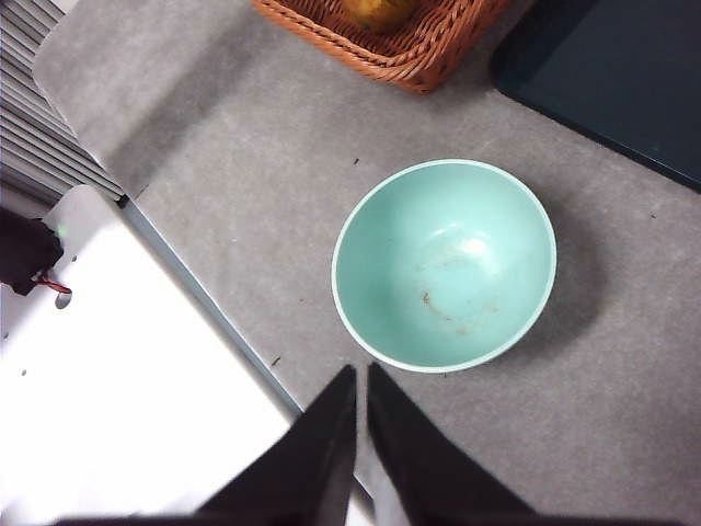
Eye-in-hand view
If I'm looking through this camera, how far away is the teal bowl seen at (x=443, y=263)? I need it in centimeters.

approximately 31.6 centimeters

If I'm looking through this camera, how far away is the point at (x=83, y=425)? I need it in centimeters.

approximately 38.1 centimeters

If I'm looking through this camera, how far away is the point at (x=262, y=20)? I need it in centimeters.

approximately 47.1 centimeters

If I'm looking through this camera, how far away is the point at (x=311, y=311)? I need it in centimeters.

approximately 34.3 centimeters

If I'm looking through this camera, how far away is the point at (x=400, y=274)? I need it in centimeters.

approximately 31.6 centimeters

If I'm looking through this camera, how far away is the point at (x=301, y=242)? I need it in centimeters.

approximately 36.6 centimeters

